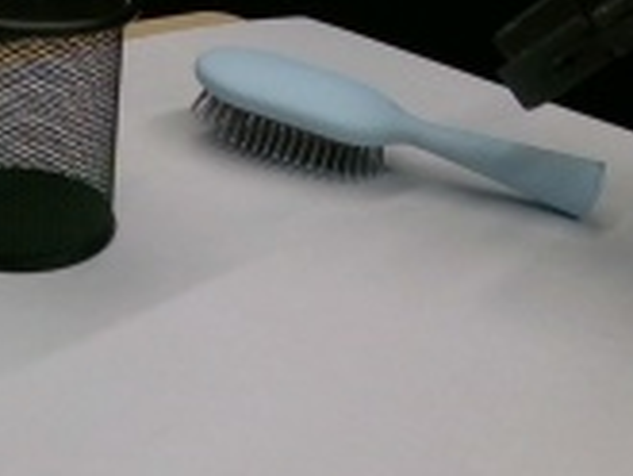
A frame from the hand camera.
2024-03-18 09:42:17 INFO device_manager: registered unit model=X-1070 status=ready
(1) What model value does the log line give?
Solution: X-1070
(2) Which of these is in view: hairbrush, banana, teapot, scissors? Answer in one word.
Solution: Hairbrush
(3) Relative to the camera, is pixel 400,163 farther off than pixel 44,474? Return a boolean.
Solution: true
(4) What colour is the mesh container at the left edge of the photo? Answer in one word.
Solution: Black
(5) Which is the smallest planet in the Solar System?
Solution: Mercury
(6) Which is nearer to us in this shot, pixel 186,431 or pixel 301,86?
Solution: pixel 186,431
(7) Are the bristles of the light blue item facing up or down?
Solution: Facing down
(8) I want to know how far pixel 519,213 is from the camera. (in cm) Digits only.
Solution: 46.2
